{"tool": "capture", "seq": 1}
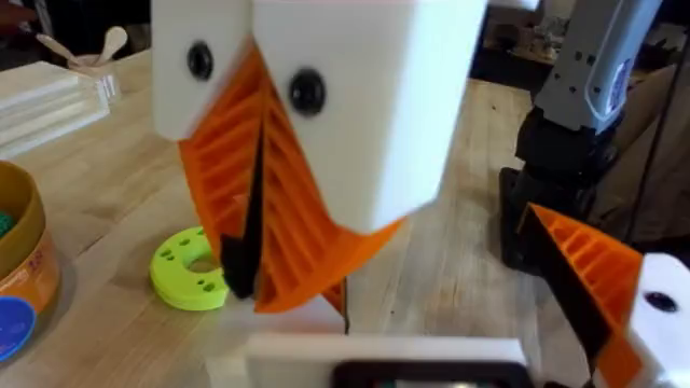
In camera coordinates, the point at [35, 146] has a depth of 48.5 cm.
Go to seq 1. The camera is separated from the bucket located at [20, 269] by 25.1 cm.
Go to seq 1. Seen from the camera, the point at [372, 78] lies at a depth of 8.0 cm.
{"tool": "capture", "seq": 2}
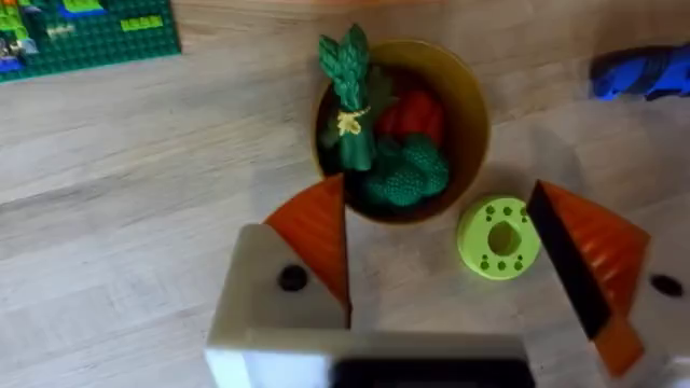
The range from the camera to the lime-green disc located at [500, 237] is 41.6 cm.
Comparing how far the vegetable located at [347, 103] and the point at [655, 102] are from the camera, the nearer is the vegetable located at [347, 103].
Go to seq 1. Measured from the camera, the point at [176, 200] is 43.4 cm away.
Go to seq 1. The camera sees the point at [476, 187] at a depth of 52.8 cm.
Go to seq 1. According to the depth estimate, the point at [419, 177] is 9.6 cm from the camera.
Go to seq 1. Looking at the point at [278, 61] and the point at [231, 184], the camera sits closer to the point at [278, 61].
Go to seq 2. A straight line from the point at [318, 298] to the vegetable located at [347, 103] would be 20.7 cm long.
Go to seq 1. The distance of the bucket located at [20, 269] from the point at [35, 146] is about 31.0 cm.
